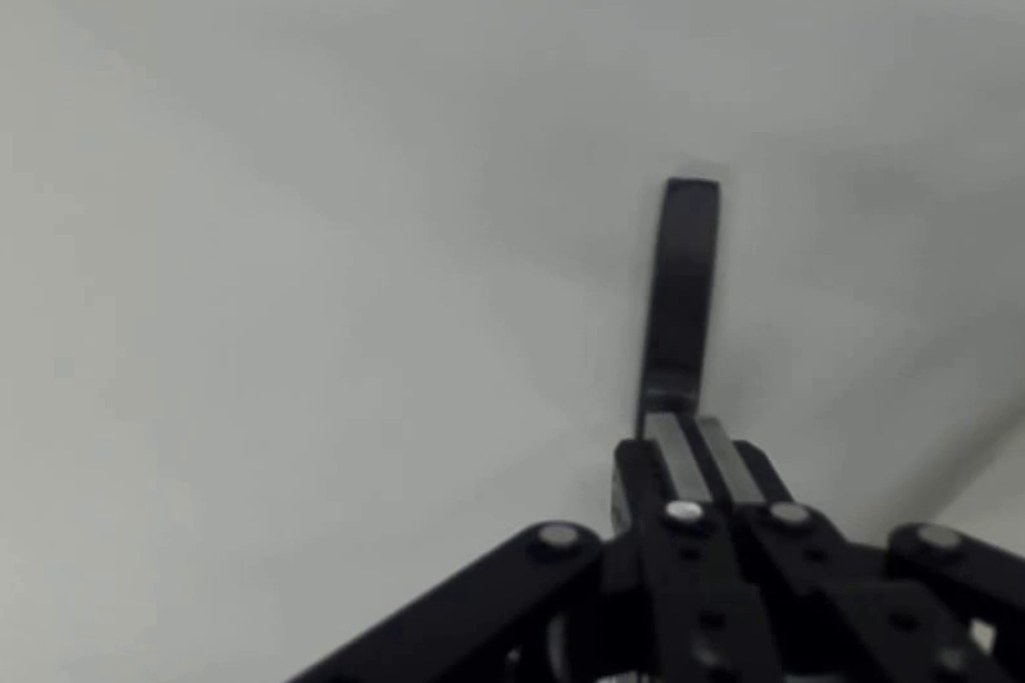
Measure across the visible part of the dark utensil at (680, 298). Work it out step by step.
True size ~ 4.4 cm
Opposite edges: (668, 410), (693, 178)
Size in pixels = sqrt((693 - 668)**2 + (410 - 178)**2) = 233 px
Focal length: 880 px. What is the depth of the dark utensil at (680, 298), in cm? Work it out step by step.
Distance from the camera = focal length * true size / size in pixels = 880 * 4.4 / 233 = 16.6 cm
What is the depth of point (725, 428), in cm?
17.4
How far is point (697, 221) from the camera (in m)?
0.162
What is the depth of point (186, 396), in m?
0.181
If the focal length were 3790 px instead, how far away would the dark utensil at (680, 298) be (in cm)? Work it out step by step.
Distance from the camera = focal length * true size / size in pixels = 3790 * 4.4 / 233 = 71.6 cm
